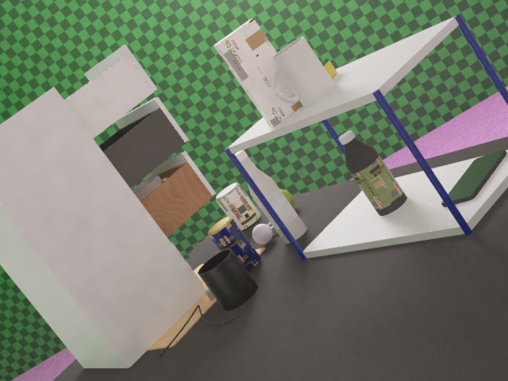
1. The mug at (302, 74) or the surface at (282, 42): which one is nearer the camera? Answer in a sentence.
Pretty sure it's the mug at (302, 74).
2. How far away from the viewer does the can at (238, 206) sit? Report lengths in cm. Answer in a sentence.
The camera is 230 cm from the can at (238, 206).
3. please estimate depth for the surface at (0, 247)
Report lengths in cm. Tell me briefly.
199 cm, roughly.
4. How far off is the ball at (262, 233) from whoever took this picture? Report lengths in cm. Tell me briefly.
206 cm, roughly.
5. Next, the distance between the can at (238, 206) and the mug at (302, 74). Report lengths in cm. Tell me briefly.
Estimated: 76 cm.
